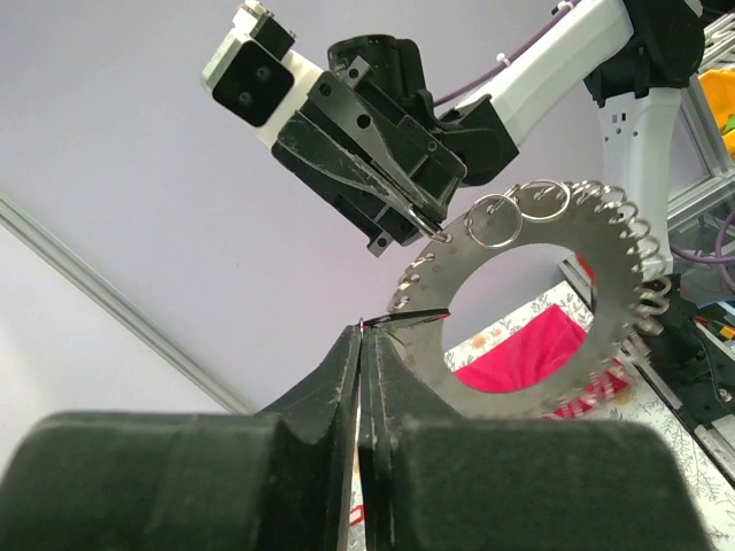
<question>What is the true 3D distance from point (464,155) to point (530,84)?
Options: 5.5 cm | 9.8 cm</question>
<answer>9.8 cm</answer>
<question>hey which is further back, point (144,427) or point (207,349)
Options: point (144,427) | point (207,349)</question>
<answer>point (207,349)</answer>
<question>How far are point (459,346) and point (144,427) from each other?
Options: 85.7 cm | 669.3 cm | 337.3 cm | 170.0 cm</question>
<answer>85.7 cm</answer>
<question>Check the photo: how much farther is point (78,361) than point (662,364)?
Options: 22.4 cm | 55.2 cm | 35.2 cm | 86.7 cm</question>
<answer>22.4 cm</answer>
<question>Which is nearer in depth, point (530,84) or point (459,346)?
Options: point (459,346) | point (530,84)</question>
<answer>point (530,84)</answer>
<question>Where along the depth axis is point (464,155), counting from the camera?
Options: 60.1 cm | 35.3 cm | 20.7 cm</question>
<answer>35.3 cm</answer>
